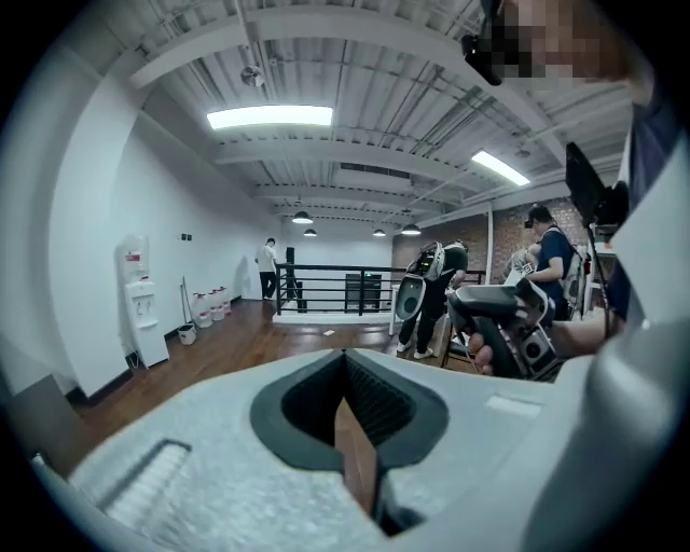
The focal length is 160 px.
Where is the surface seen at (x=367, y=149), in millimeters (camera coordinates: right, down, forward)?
(356, -1947, 2221)

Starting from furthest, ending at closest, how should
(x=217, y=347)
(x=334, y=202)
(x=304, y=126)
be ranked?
1. (x=334, y=202)
2. (x=304, y=126)
3. (x=217, y=347)

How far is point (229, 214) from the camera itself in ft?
9.210

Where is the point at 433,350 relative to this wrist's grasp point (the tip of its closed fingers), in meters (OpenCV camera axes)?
(1.049, 0.885, 1.574)

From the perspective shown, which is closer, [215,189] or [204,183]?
[204,183]

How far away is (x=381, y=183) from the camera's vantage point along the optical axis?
9.724 ft

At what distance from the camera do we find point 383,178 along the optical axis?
9.040 feet

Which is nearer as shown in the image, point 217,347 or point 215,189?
point 217,347

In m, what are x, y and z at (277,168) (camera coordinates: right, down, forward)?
(-1.417, -2.190, 2.981)

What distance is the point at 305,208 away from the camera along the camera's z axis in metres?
4.864

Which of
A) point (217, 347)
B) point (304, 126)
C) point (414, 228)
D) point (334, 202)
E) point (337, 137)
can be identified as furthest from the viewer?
point (334, 202)

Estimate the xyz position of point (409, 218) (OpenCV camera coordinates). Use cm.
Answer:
(212.3, -177.0, 503.1)

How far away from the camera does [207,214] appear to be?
2.166m

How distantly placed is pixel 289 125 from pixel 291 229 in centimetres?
361.6

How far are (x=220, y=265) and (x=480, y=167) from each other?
5.154 m

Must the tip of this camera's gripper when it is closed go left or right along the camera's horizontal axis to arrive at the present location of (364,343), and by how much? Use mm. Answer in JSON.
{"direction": "right", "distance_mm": 258}

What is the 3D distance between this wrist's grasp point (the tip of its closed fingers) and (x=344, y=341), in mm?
2146

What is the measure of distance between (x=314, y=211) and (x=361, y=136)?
3.130 metres

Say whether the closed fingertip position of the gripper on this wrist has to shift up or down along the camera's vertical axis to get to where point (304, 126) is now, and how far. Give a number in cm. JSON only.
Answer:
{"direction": "up", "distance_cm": 208.7}

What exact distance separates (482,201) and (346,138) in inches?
126.96

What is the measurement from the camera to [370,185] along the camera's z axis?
309.5 centimetres

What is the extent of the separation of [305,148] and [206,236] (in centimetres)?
214.7

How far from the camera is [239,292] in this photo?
3439 mm

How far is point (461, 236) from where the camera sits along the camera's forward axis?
368.6cm

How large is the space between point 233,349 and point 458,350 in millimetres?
2290

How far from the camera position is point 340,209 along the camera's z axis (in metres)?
4.959

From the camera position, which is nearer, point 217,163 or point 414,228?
point 217,163
